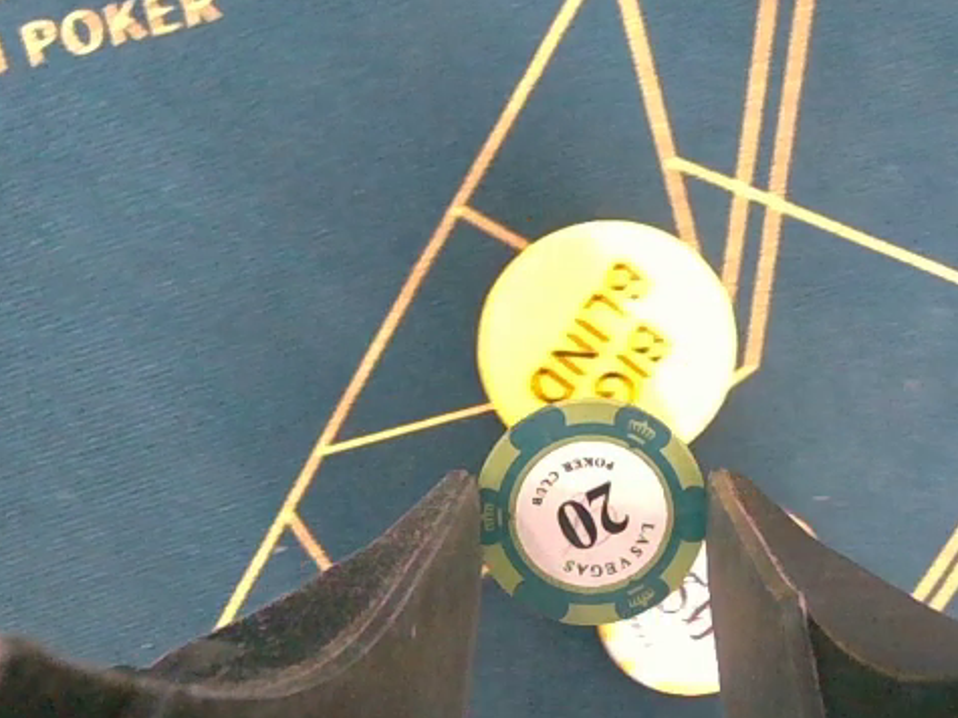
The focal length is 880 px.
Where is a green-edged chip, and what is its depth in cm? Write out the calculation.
Pixel: (591, 476)
Endpoints: (592, 400), (592, 624)
Size in pixels = 624 - 400 = 224 px
Physical size ≈ 4.0 cm
Distance = focal length * physical size / size in pixels = 880 * 4.0 / 224 = 15.7 cm
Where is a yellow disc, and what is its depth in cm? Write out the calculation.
Pixel: (610, 325)
Endpoints: (482, 317), (737, 337)
Size in pixels = sqrt((737 - 482)^2 + (337 - 317)^2) = 256 px
Physical size ≈ 5.1 cm
Distance = focal length * physical size / size in pixels = 880 * 5.1 / 256 = 17.5 cm
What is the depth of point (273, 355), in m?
0.177
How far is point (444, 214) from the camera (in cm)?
17.7
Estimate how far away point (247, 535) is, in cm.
18.1
